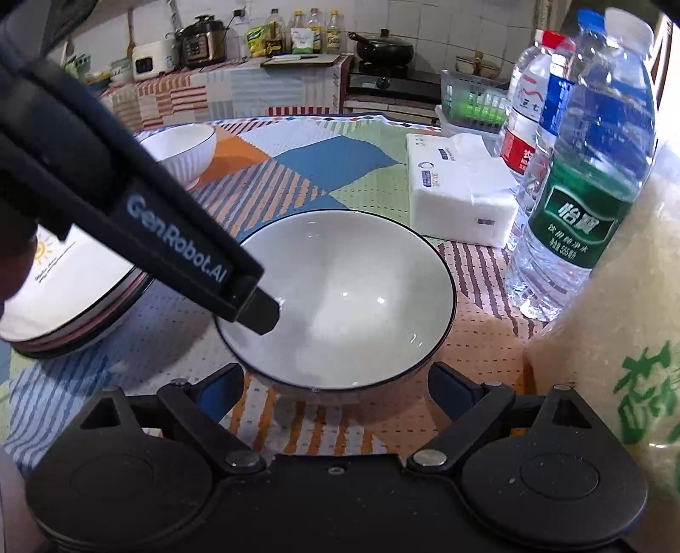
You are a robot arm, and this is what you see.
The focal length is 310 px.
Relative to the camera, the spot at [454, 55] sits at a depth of 1151 millimetres.
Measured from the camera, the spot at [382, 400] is 172 millimetres away.
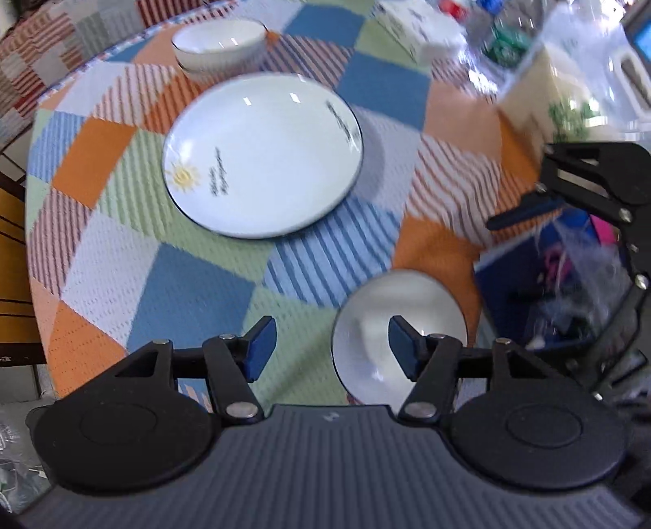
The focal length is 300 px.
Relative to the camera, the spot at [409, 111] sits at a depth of 367 millimetres.
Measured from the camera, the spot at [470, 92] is 392 millimetres away.
